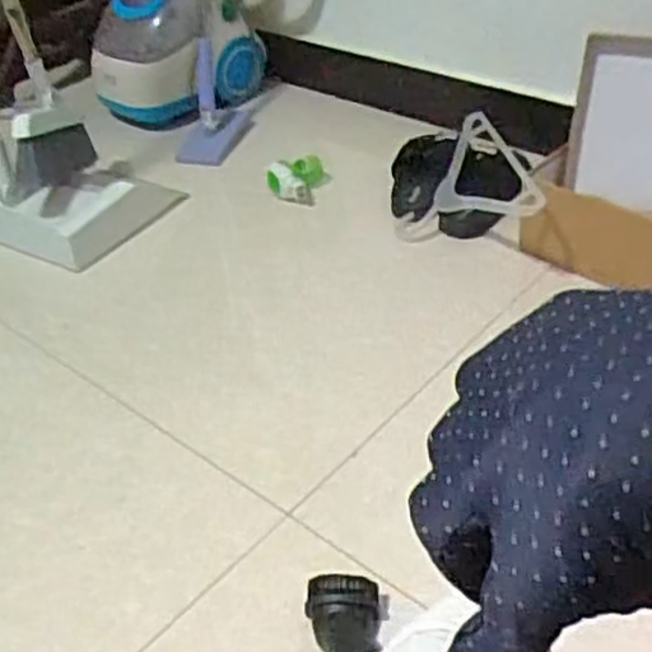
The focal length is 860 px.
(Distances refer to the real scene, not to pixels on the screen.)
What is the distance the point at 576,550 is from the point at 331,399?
844 millimetres

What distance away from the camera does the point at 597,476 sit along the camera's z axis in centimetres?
19.5

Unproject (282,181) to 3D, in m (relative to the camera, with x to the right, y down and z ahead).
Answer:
(-0.071, -0.234, 1.387)

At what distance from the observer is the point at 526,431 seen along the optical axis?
213 millimetres

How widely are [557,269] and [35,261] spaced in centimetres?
78.6

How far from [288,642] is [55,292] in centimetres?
68.6

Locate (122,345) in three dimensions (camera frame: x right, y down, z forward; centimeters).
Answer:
(-26.9, 2.6, 114.2)

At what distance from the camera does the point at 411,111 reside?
1.644 meters

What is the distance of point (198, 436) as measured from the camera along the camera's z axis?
1.013 metres

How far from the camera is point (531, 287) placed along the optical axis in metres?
1.219

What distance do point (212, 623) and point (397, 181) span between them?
0.852 metres

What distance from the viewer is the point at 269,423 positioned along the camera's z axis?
1.019 meters

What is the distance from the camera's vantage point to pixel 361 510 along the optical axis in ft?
2.964

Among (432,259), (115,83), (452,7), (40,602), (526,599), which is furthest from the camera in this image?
(115,83)

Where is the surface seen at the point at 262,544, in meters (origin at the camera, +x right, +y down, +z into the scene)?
(-0.063, 0.219, 0.874)

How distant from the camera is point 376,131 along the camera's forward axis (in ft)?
5.511

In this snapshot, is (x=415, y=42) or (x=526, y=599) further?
(x=415, y=42)

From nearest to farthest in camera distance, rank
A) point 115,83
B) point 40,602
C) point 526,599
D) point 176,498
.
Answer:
1. point 526,599
2. point 40,602
3. point 176,498
4. point 115,83

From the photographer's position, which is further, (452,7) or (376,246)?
(452,7)

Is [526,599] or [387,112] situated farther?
[387,112]

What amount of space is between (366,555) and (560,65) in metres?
1.156

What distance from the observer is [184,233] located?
134.7 centimetres

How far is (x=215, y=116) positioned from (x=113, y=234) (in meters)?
0.373
